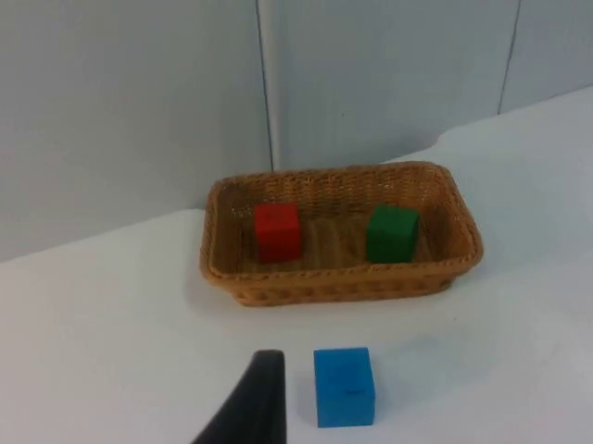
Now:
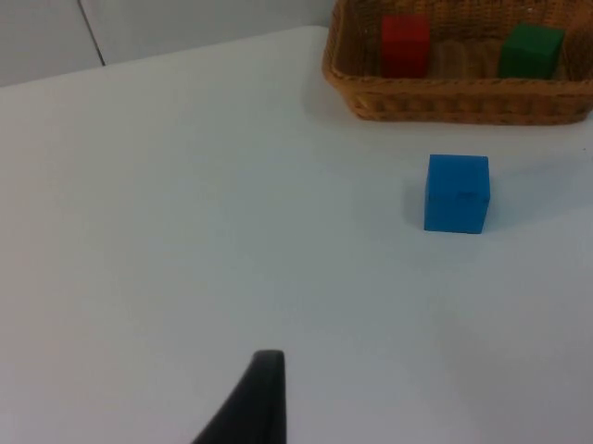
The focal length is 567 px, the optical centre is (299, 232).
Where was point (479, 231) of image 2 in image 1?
[371, 423]
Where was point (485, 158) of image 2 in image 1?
[366, 349]
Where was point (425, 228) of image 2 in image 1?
[319, 425]
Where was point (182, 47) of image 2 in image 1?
[55, 244]
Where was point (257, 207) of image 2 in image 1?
[143, 424]
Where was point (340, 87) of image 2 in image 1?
[220, 285]
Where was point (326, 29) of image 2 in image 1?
[203, 212]
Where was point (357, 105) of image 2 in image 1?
[239, 296]
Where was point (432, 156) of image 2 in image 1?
[316, 352]
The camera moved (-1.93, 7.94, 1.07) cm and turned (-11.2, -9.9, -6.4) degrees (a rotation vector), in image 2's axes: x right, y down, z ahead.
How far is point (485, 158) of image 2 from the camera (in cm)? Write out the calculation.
Match in image 1: (366, 349)
Lens distortion: small
Without the rotation = (366, 349) rotated by (11.2, 9.9, 6.4) degrees = (458, 251)
Shift in y = 251 - 158 = 93 px
Pixels from centre = 251 - 232 = 19 px
Depth = (focal length * move down - pixels from centre * move ahead) / shift = (567 * 7.94 - 19 * 1.07) / 93 = (4501.98 - 20.33) / 93 = 4481.65 / 93 = 48.2 cm
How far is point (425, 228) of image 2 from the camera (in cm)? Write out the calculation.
Match in image 1: (319, 425)
Lens distortion: small
Without the rotation = (319, 425) rotated by (11.2, 9.9, 6.4) degrees = (400, 316)
Shift in y = 316 - 228 = 88 px
Pixels from centre = 316 - 232 = 84 px
Depth = (focal length * move down - pixels from centre * move ahead) / shift = (567 * 7.94 - 84 * 1.07) / 88 = (4501.98 - 89.88) / 88 = 4412.1 / 88 = 50.1 cm
